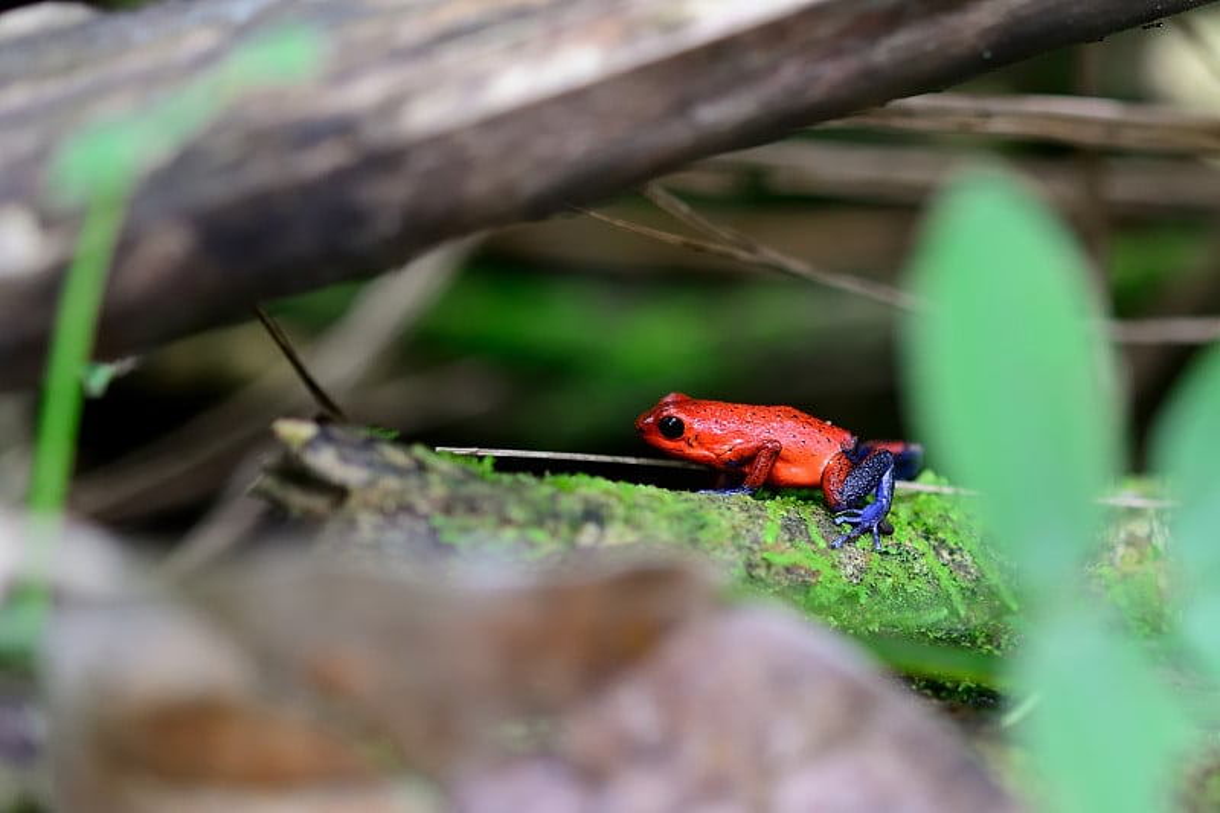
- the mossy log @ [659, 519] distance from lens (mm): 143
